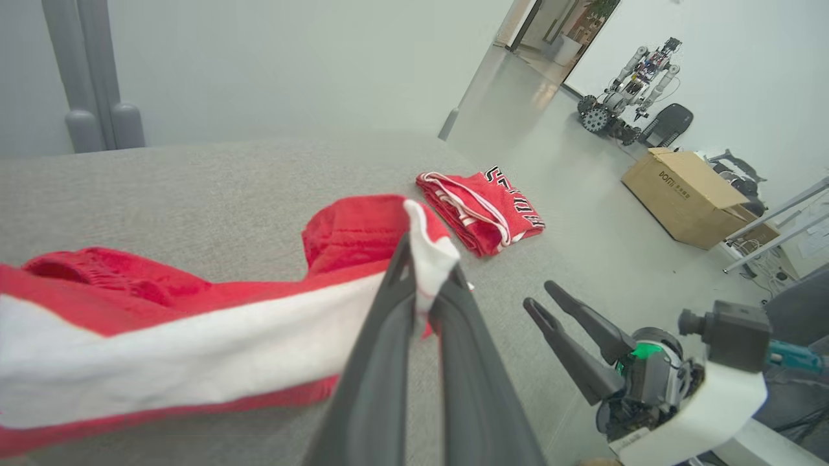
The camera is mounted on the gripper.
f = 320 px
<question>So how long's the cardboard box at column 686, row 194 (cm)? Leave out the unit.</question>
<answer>68.4</answer>
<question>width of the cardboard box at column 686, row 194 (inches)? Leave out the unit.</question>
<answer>18.7</answer>
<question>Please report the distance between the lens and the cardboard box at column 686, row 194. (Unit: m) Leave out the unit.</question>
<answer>1.799</answer>
